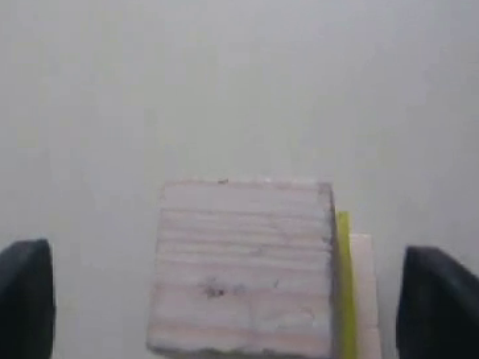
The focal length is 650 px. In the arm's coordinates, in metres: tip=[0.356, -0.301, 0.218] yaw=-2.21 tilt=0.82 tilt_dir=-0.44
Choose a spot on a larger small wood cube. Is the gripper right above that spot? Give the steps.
Larger small wood cube: pixel (247, 269)
Going straight down, the gripper lands at: (275, 331)
Error right in the picture ≈ -0.007 m
Error up in the picture ≈ 0.016 m
Picture right, in the arm's axes = (cos(yaw), sin(yaw)) = (cos(-2.21), sin(-2.21)) = (-0.597, -0.803)
Picture up, in the arm's axes = (-sin(yaw), cos(yaw)) = (0.803, -0.597)
Move = error right · picture right + error up · picture up = -0.007 · (-0.597, -0.803) + 0.016 · (0.803, -0.597) = (0.017, -0.004) m
New position = tip + move = (0.356, -0.301) + (0.017, -0.004) = (0.373, -0.305) m
Distance to move = √(0.017² + (-0.004)²) = 0.017 m
Lined up (within 0.02 m)? 0.017 < 0.02, so yes
